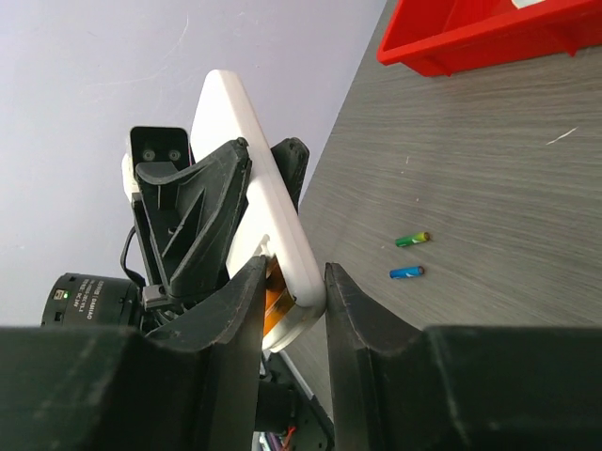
- How far back from the lens is the surface at (170, 187)? Measure in cm. Answer in a sentence.
- From the lens, the surface at (170, 187) is about 19.6 cm away.
- How far away from the viewer does the surface at (271, 365) sit? Measure in cm. Answer in a sentence.
- The camera sees the surface at (271, 365) at a depth of 57.5 cm.
- Tell me the distance from the viewpoint to the surface at (581, 223). Measure in cm. Answer in a sentence.
- The surface at (581, 223) has a depth from the camera of 27.9 cm.
- I want to know how far the surface at (540, 347) is from the camera. Measure in cm. Answer in a sentence.
- The camera sees the surface at (540, 347) at a depth of 3.4 cm.
- what depth is the surface at (225, 318) at
Measure in cm. Answer in a sentence.
- The camera's distance to the surface at (225, 318) comes out to 8.7 cm.
- What depth does the camera see the surface at (354, 156) at? Measure in cm. Answer in a sentence.
- In camera coordinates, the surface at (354, 156) has a depth of 59.1 cm.
- i need the depth for the surface at (345, 433)
Measure in cm. Answer in a sentence.
- The camera is separated from the surface at (345, 433) by 8.0 cm.
